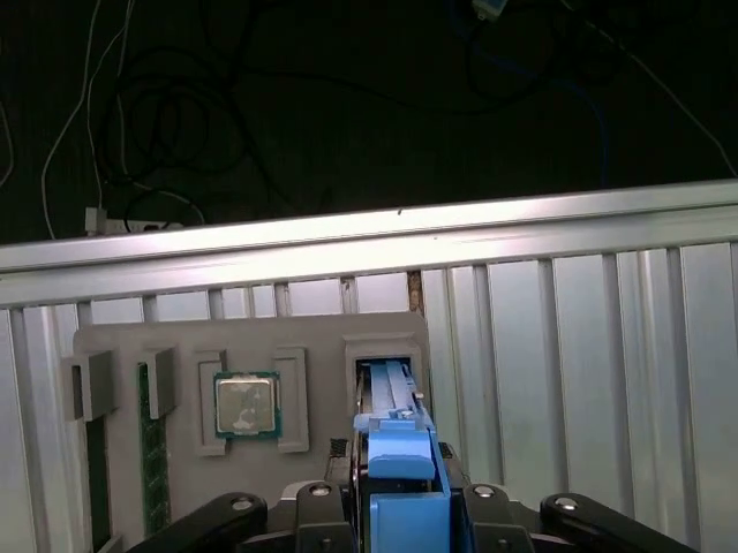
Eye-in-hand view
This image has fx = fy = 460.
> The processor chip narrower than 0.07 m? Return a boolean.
true
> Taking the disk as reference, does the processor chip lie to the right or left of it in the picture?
left
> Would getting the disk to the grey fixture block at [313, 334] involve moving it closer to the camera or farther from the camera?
farther
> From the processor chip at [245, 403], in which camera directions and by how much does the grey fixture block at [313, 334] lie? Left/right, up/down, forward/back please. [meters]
0.037 m to the right, then 0.037 m up, then 0.013 m forward
